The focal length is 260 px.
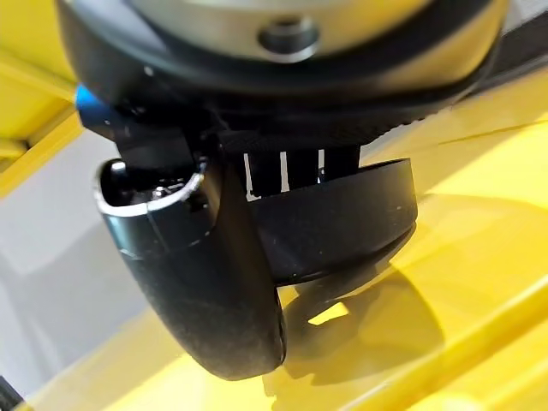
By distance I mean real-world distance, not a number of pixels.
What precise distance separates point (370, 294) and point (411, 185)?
5.0 cm

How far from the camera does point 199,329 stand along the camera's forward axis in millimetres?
66

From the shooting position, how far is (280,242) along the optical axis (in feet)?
0.290

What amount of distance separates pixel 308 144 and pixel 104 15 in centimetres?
5.4

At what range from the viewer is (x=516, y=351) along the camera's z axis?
0.217 ft

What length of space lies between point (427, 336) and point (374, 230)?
0.038 metres

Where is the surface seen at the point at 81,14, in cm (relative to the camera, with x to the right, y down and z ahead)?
(-3.1, -3.2, 4.2)

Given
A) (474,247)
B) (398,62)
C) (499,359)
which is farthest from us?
(474,247)

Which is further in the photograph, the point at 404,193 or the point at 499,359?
the point at 404,193

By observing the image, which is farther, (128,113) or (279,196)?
(279,196)

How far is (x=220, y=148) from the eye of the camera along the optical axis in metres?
0.063

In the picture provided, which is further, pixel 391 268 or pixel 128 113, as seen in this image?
pixel 391 268

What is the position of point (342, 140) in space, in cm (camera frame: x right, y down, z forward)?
(2.2, -2.3, 8.0)

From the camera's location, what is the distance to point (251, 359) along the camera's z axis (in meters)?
0.073

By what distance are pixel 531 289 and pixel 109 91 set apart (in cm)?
11.8

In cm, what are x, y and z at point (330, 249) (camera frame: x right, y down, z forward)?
(2.2, 1.3, 9.3)

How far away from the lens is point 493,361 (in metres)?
0.067

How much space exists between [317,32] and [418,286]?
0.096m

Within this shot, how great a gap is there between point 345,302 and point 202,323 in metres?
0.076

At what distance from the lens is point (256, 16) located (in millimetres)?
42

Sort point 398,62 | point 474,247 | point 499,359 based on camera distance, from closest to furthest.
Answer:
point 398,62 < point 499,359 < point 474,247

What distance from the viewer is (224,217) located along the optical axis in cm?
5.8

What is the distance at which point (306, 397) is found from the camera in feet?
0.289
